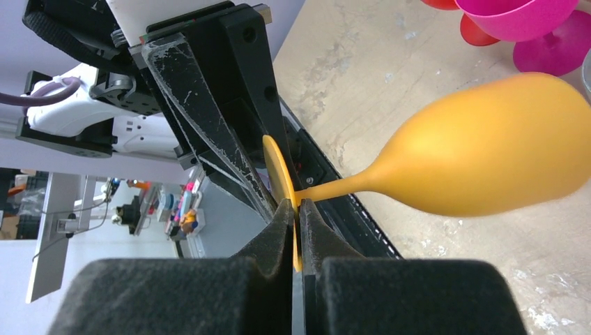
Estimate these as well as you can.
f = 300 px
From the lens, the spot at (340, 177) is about 55cm away.
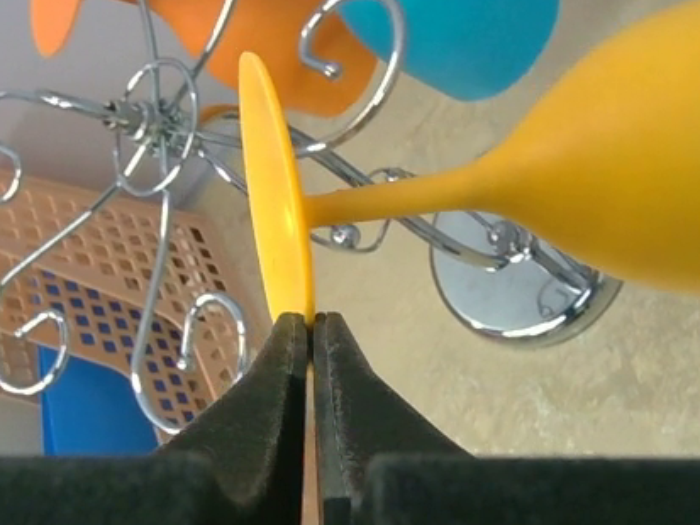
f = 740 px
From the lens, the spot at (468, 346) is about 55cm away.
